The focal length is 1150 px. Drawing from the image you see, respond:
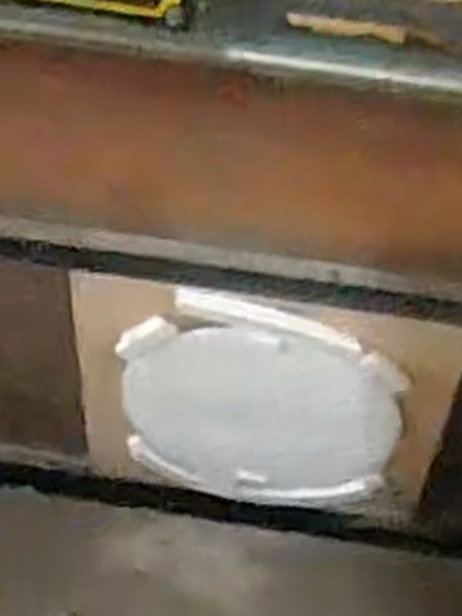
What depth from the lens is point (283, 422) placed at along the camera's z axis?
1.040m

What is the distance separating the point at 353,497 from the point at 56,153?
1.457 feet

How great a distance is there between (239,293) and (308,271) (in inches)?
2.37

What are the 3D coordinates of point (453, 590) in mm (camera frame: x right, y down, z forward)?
(172, 218, 889)

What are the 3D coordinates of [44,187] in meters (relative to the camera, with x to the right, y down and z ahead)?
(-0.139, -0.090, 0.866)

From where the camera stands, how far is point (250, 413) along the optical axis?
3.406 feet

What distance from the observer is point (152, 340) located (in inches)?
37.40

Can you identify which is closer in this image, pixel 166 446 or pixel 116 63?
pixel 116 63

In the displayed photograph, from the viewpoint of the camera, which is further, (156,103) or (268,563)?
(268,563)

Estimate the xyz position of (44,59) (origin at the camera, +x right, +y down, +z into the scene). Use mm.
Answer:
(-134, -179, 831)

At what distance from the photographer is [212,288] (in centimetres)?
89.4

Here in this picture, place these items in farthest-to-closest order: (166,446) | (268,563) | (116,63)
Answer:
(166,446) → (268,563) → (116,63)

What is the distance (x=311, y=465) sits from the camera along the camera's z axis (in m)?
1.066

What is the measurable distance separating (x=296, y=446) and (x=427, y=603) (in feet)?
0.695

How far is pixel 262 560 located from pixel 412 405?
181 mm

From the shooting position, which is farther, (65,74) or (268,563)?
(268,563)

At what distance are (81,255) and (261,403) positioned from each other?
23.6 centimetres

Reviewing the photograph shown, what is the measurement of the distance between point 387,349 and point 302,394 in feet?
0.346

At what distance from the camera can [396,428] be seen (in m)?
1.019

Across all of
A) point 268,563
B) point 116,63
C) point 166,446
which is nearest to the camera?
point 116,63

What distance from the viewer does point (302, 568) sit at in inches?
36.76

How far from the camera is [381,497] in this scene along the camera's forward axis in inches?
42.68

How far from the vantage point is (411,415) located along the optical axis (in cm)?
97.8
